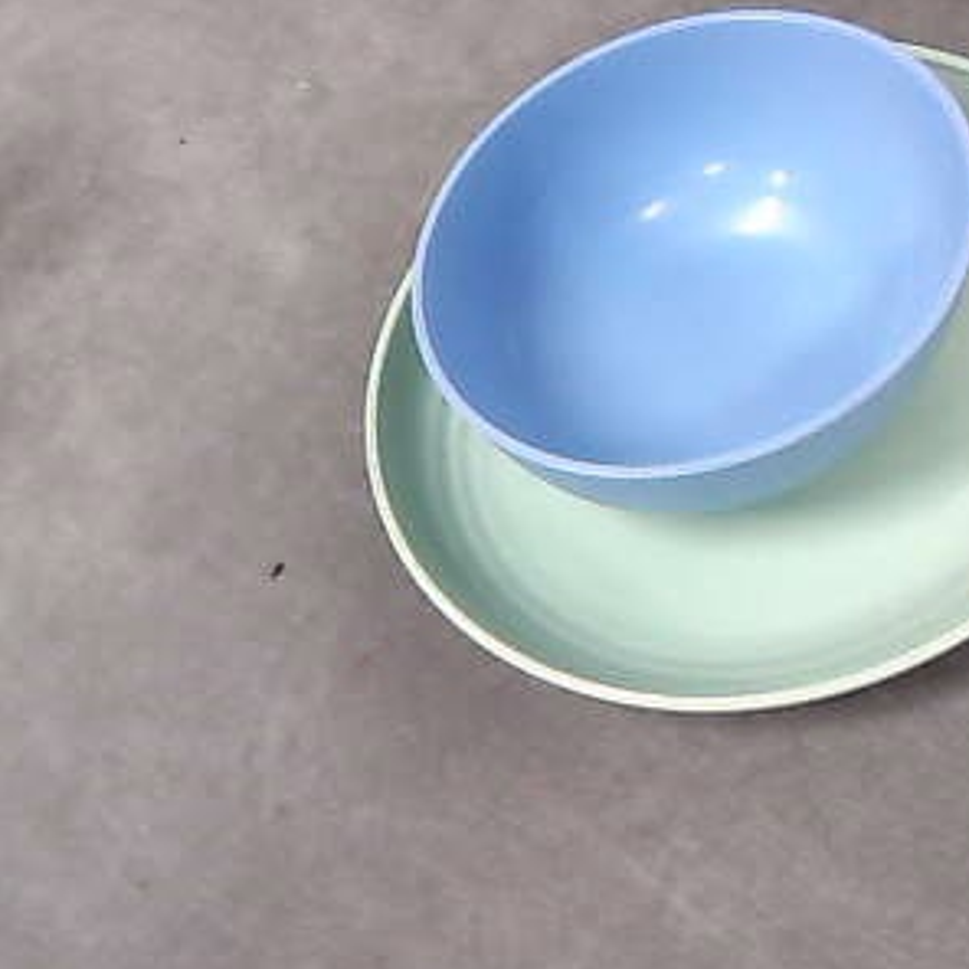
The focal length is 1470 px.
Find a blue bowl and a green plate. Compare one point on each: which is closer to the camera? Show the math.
Blue bowl: at (698, 250), depth: about 40.7 cm
Green plate: at (816, 594), depth: about 36.6 cm
Compare the depths: 36.6 < 40.7
Closer to the camera: green plate
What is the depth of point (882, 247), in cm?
37.8
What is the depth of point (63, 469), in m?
0.471
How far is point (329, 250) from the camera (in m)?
0.470
